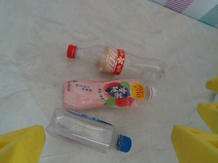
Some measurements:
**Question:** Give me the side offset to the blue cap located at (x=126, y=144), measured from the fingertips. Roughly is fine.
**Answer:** 37 mm right

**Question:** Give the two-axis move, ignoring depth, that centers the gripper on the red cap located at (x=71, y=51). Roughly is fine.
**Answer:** 77 mm left and 4 mm up

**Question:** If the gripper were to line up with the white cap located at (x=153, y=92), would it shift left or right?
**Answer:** Right

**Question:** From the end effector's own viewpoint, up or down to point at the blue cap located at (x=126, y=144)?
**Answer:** Down

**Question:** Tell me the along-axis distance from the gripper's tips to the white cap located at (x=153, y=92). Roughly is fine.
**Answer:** 197 mm

